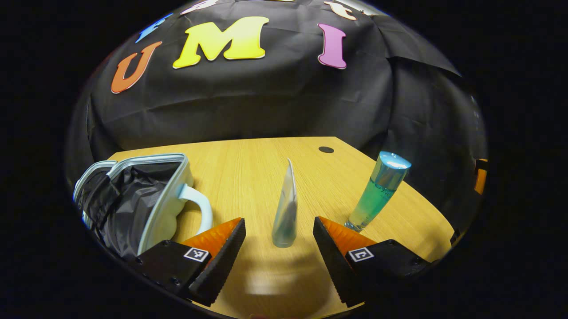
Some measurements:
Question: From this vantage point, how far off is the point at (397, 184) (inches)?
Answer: Relative to the camera, the point at (397, 184) sits at a depth of 4.1 in.

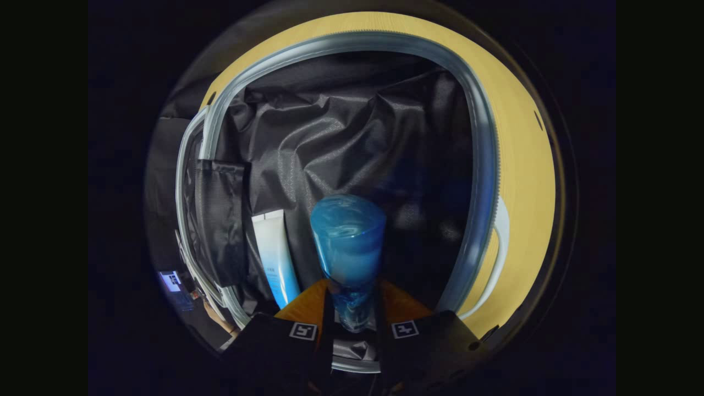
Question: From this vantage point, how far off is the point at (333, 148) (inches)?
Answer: Relative to the camera, the point at (333, 148) sits at a depth of 7.5 in.

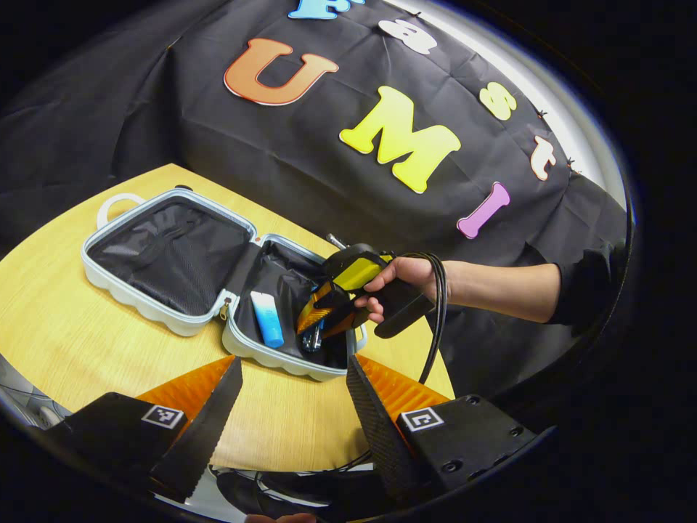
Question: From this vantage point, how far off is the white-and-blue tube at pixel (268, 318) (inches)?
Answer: Relative to the camera, the white-and-blue tube at pixel (268, 318) sits at a depth of 13.6 in.

